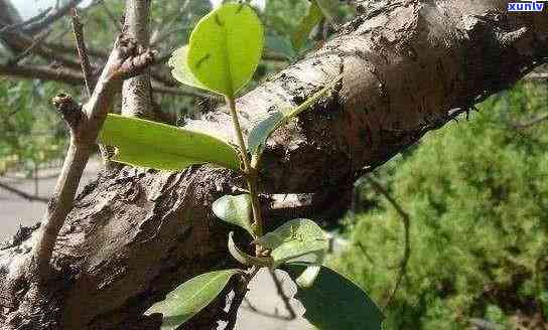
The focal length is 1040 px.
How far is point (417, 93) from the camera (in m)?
0.65
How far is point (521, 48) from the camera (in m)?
0.68
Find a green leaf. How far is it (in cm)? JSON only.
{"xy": [163, 145], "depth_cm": 53.7}
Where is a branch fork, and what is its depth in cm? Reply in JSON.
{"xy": [84, 141], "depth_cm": 42.8}
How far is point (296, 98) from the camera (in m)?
0.62
